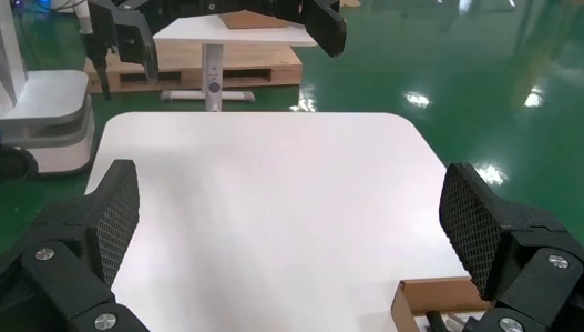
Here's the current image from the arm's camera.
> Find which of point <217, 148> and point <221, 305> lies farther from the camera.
point <217, 148>
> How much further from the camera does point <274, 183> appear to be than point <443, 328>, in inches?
8.2
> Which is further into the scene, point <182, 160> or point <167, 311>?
point <182, 160>
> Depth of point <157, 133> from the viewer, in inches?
32.5
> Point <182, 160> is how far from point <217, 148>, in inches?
2.5
